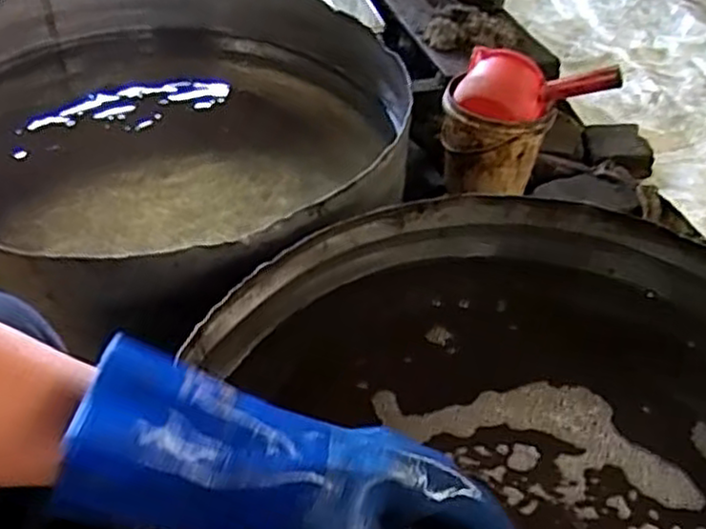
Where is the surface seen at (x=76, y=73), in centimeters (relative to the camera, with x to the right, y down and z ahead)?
(-40.5, -28.2, 109.1)

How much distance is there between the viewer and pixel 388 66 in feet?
3.177

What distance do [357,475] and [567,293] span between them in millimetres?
426

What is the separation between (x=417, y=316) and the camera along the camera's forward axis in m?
0.695

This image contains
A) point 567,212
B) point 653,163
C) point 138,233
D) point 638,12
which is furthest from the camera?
point 638,12

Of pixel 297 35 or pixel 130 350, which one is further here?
pixel 297 35

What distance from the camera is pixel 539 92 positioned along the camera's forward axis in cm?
114.1

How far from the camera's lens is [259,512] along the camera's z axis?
373 mm

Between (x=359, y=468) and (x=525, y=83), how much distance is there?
89.8 centimetres

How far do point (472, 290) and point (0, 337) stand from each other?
45.9 cm

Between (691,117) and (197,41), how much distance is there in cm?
103.6

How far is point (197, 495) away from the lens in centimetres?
36.3

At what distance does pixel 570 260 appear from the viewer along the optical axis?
0.735m

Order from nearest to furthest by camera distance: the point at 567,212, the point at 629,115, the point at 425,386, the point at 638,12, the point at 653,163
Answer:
the point at 425,386
the point at 567,212
the point at 653,163
the point at 629,115
the point at 638,12

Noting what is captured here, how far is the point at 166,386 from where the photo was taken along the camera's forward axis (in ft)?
1.219

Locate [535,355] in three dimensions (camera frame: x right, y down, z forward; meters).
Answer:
(0.171, 0.085, 0.667)

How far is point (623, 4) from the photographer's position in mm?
1940

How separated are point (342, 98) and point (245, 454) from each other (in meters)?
0.779

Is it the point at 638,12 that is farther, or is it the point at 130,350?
the point at 638,12

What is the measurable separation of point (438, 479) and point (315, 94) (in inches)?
31.56

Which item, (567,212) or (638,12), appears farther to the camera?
(638,12)

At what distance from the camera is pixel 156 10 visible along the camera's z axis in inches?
43.08

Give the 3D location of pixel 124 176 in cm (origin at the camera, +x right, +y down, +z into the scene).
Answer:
(-27.5, -10.7, 89.5)
